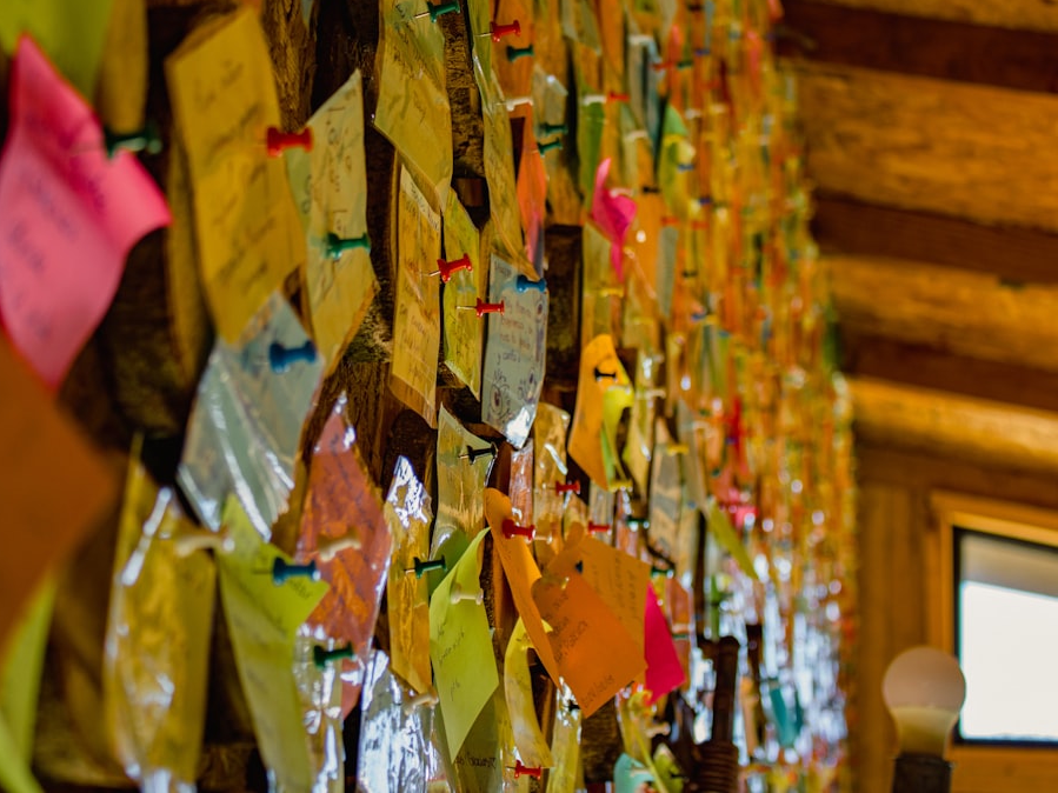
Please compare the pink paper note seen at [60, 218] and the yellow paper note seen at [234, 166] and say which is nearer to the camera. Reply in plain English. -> It looks like the pink paper note is nearer.
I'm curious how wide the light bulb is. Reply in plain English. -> I'd estimate 2.2 in.
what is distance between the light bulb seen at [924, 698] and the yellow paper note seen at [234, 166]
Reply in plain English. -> Roughly 37.8 in.
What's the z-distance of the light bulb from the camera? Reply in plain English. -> I'd say 55.4 in.
